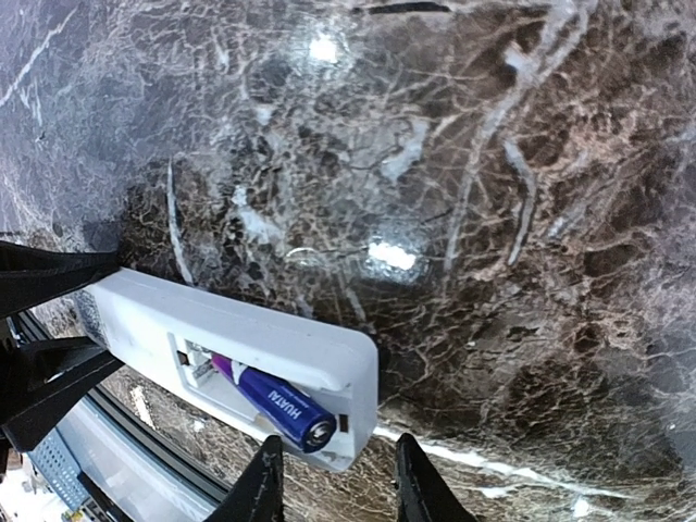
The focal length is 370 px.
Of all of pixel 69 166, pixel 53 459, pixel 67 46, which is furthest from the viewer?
pixel 53 459

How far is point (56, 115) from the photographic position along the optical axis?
13.8 centimetres

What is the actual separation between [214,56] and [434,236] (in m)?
0.075

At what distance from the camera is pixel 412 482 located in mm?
70

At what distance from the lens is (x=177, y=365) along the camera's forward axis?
109mm

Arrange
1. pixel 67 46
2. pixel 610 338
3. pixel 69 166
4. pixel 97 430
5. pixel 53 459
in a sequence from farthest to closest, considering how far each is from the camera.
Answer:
pixel 53 459 → pixel 97 430 → pixel 69 166 → pixel 67 46 → pixel 610 338

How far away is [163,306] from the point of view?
10.6 cm

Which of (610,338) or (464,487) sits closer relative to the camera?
(610,338)

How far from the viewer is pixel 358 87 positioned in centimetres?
7.5

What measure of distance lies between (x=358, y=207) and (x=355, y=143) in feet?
0.049

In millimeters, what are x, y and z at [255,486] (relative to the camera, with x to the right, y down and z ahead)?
(-17, 47, 67)

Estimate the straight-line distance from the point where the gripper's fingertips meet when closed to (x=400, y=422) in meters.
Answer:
0.023

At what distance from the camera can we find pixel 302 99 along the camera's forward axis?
8.2 cm

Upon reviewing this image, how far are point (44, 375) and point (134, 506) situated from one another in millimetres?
430

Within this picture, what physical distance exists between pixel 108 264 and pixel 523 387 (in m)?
0.152

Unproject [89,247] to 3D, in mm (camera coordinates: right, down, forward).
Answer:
(-125, -7, 159)

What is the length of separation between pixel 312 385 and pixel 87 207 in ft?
0.462

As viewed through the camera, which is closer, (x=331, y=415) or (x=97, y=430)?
(x=331, y=415)

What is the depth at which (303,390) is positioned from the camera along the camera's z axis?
0.083 m

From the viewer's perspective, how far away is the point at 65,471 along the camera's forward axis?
0.526 m

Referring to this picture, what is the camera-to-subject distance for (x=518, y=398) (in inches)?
3.33

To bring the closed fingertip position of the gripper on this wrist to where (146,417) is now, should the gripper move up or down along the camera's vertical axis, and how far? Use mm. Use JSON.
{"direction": "down", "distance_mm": 49}

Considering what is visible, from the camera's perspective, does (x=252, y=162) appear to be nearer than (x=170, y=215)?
Yes

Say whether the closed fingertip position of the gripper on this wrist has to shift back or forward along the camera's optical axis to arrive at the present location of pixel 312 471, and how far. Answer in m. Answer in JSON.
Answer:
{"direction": "forward", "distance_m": 0.045}

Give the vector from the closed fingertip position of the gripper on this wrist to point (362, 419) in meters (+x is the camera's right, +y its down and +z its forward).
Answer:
(0.006, -0.013, -0.007)

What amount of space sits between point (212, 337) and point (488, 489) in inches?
3.94

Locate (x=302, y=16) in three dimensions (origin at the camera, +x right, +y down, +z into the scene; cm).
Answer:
(-0.8, -5.7, 7.3)
